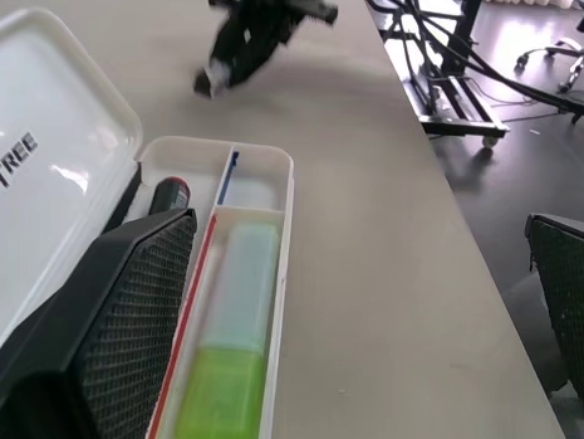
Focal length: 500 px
Is it the spot at pixel (x=279, y=245) or the spot at pixel (x=377, y=183) that's farther from the camera?
the spot at pixel (x=377, y=183)
Is it the spot at pixel (x=324, y=232) or the spot at pixel (x=197, y=91) that's farther from the camera?
the spot at pixel (x=197, y=91)
What's the range from the camera to the spot at pixel (x=206, y=369)?
18.7 centimetres
The spot at pixel (x=263, y=405) is how far from the camera?
17.3 centimetres
Checking: how far is the spot at pixel (x=440, y=385) from my camera right now?
19.5 centimetres
